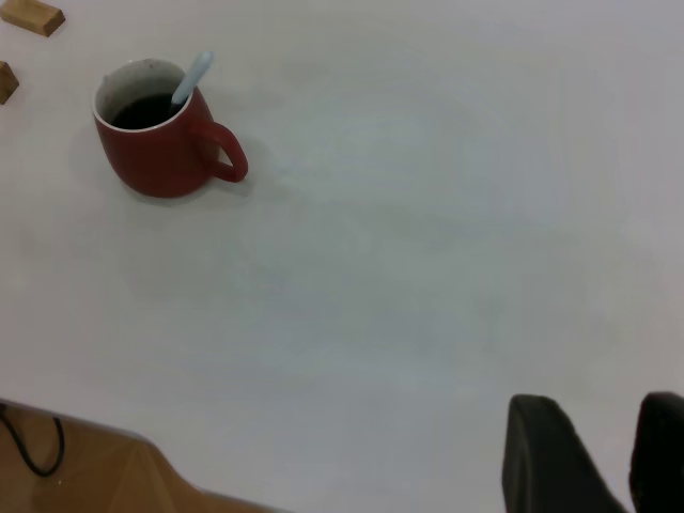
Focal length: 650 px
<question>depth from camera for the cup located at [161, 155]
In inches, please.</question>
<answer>20.5 inches.</answer>
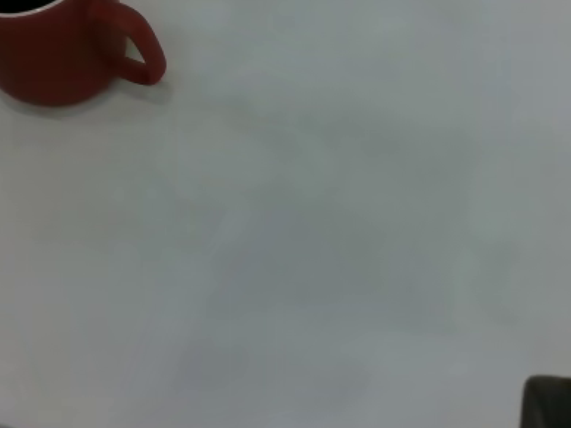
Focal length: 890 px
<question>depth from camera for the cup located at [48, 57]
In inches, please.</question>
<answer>20.7 inches.</answer>
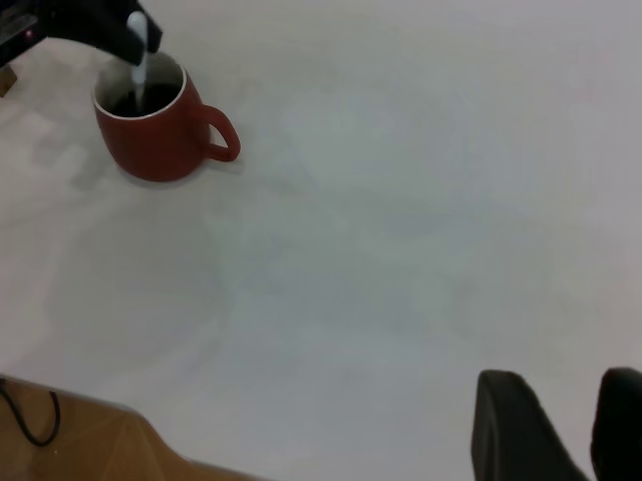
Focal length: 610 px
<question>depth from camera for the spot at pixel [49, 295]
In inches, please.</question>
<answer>20.3 inches.</answer>
